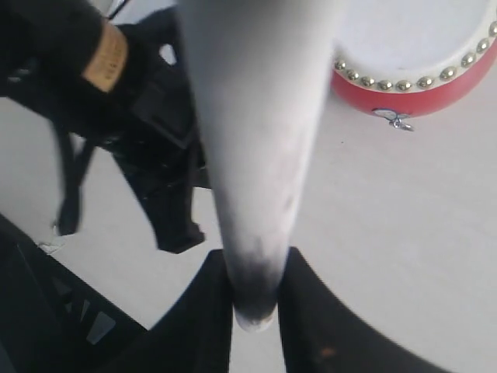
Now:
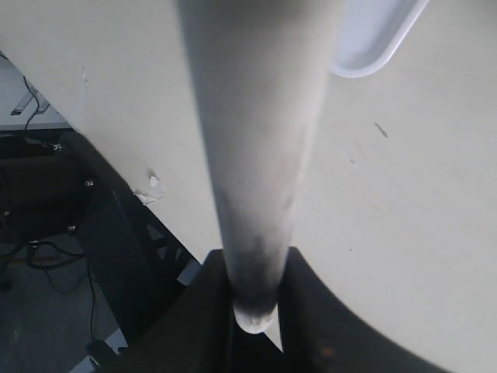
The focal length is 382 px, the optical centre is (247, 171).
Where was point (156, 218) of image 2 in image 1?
[60, 266]
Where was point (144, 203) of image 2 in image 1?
[48, 253]
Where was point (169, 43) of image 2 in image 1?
hidden
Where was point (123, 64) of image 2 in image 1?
[26, 135]
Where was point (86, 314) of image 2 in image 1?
out of view
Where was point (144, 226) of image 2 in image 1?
[48, 276]
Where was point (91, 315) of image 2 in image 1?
out of view
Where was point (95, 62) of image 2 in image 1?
out of view
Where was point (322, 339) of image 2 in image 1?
on the gripper
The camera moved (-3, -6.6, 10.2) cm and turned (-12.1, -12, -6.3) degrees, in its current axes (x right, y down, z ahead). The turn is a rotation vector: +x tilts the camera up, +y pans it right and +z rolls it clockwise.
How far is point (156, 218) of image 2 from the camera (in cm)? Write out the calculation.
Same point in image 1: (60, 266)
Lens distortion: small
Corrected for the turn = (60, 266) rotated by (12.1, 12, 6.3) degrees = (150, 165)
Shift in y = 165 - 218 = -53 px
Pixels from centre = 165 - 171 = -6 px
Depth = (focal length * move down - pixels from centre * move ahead) / shift = (382 * (-6.6) - (-6) * 10.2) / (-53) = (-2521.2 - (-61.2)) / (-53) = -2460 / (-53) = 46.4 cm
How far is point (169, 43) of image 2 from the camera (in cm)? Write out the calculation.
Same point in image 1: hidden, so can't triangulate
Estimated depth ≈ 39.8 cm
